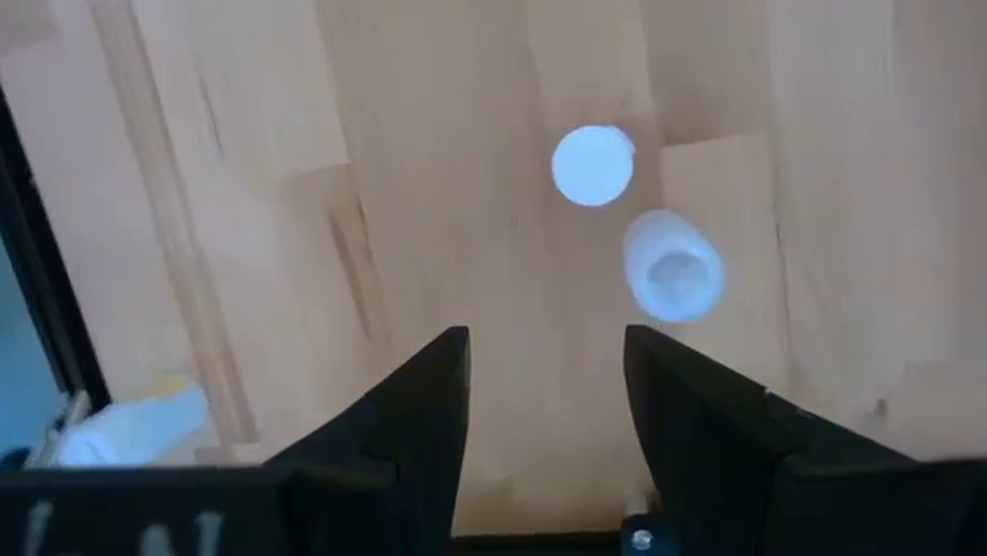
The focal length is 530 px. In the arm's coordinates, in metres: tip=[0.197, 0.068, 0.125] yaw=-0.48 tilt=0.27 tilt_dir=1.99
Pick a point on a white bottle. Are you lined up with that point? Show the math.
White bottle: at (674, 262)
Spot straight below the gripper: (594, 243)
Offset right in the image ≈ 0.029 m
Offset up in the image ≈ 0.005 m (as if seen from straight overhead; perspective puts the point's pixel below the landing spot)
Image right, in the arm's axes = (cos(yaw), sin(yaw)) = (cos(-0.48), sin(-0.48)) = (0.887, -0.462)
Image up, in the arm's axes = (-sin(yaw), cos(yaw)) = (0.462, 0.887)
Move = offset right × image right + offset up × image up = 0.029 × (0.887, -0.462) + 0.005 × (0.462, 0.887) = (0.028, -0.009) m
Goal = tip + move = (0.197, 0.068) + (0.028, -0.009) = (0.225, 0.059) m
Distance to move = √(0.028² + (-0.009)²) = 0.029 m
Lined up (within 0.02 m)? 0.029 ≥ 0.02, so no
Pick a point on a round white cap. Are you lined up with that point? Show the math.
Round white cap: at (593, 154)
Spot straight below the gripper: (594, 243)
Offset right in the image ≈ 0.002 m
Offset up in the image ≈ 0.039 m
Image right, in the arm's axes = (cos(yaw), sin(yaw)) = (cos(-0.48), sin(-0.48)) = (0.887, -0.462)
Image up, in the arm's axes = (-sin(yaw), cos(yaw)) = (0.462, 0.887)
Move = offset right × image right + offset up × image up = 0.002 × (0.887, -0.462) + 0.039 × (0.462, 0.887) = (0.020, 0.034) m
Goal = tip + move = (0.197, 0.068) + (0.020, 0.034) = (0.217, 0.102) m
Distance to move = √(0.020² + 0.034²) = 0.039 m
Lined up (within 0.02 m)? 0.039 ≥ 0.02, so no
